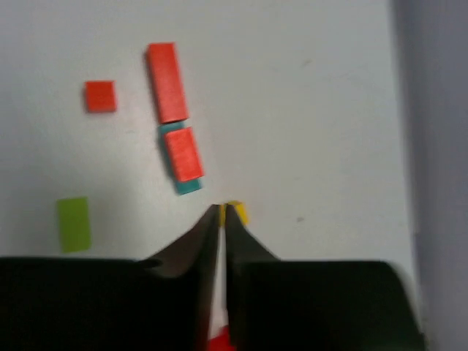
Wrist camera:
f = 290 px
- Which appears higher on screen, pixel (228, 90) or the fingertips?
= pixel (228, 90)
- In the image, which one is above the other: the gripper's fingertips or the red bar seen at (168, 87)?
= the red bar seen at (168, 87)
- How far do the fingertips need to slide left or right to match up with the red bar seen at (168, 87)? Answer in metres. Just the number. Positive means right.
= -0.059
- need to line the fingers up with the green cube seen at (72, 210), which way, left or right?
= left
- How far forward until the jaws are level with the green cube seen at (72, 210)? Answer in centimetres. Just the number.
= 6.5
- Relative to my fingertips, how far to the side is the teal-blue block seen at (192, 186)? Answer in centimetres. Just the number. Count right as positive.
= -3.9
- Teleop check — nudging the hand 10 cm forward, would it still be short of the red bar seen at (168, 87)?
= yes
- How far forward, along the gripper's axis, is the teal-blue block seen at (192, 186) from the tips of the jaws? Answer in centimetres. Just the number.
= 10.6
